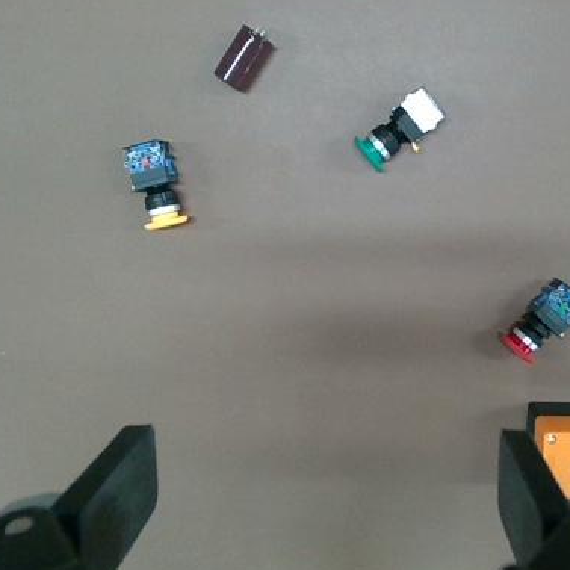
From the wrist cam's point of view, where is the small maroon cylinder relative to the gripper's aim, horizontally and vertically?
left by 8.9 centimetres, then up by 17.5 centimetres
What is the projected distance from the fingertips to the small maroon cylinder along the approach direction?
36.7 centimetres
